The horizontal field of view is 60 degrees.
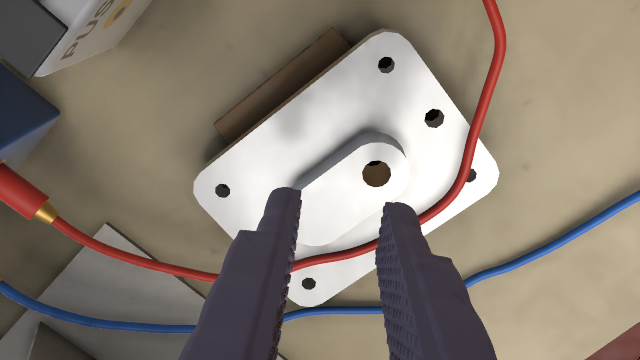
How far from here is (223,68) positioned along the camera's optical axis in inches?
11.10

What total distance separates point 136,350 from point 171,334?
0.026 m

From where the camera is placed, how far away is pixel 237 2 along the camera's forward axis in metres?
0.270

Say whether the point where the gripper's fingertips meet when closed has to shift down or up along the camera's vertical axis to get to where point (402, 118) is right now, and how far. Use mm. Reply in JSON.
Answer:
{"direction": "up", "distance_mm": 46}

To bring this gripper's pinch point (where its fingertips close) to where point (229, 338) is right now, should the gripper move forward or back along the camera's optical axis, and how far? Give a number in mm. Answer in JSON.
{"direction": "back", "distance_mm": 100}

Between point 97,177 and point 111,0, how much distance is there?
0.127 metres

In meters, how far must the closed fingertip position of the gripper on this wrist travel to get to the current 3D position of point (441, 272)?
0.064

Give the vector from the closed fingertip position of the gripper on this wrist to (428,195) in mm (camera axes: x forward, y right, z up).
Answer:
(66, 46, 9)

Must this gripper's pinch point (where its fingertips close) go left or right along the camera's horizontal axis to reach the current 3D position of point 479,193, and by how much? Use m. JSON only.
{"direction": "right", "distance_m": 0.071}

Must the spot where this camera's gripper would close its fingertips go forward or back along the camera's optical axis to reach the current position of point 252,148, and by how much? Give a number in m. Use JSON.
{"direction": "forward", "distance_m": 0.059}

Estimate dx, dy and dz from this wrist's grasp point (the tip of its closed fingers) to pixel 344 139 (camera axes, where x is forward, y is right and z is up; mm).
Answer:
(56, 5, 36)

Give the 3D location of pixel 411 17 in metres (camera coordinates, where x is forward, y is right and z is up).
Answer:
(0.271, 0.045, 0.079)

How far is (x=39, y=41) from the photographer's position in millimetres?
197

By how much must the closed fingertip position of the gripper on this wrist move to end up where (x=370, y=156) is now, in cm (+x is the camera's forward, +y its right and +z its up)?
(4.2, 1.6, 2.7)

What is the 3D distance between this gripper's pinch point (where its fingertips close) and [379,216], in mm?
74

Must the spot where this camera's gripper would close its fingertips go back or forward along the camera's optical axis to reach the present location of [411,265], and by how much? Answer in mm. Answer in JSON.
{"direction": "back", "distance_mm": 55}

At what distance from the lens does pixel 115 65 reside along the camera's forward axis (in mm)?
282

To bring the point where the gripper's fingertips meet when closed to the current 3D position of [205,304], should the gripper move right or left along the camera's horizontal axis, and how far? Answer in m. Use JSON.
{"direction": "left", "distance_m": 0.032}

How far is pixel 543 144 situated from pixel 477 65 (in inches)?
2.25

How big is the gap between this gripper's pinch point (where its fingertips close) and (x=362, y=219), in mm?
55
